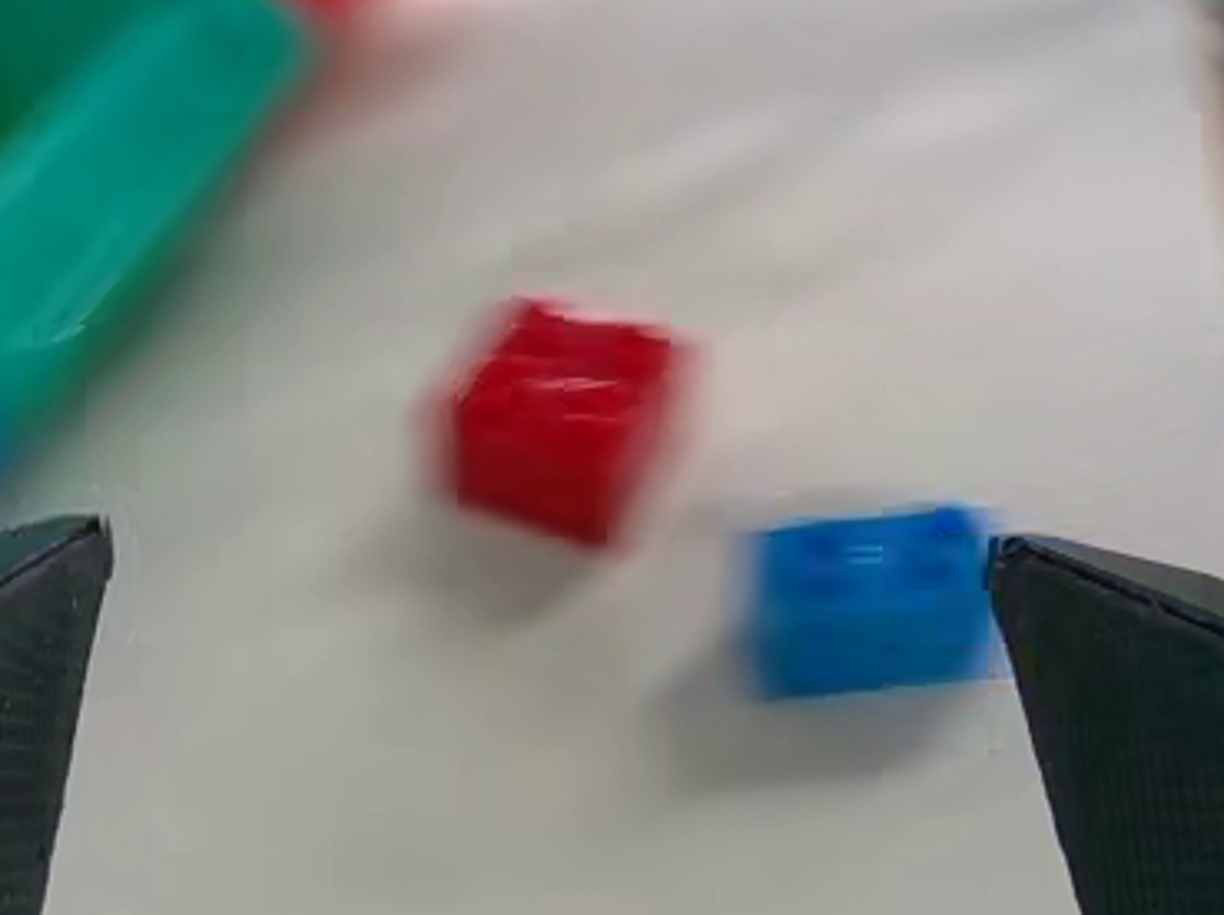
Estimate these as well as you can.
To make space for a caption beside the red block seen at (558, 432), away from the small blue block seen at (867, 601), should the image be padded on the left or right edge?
left
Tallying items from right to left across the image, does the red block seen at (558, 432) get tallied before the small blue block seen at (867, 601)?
no
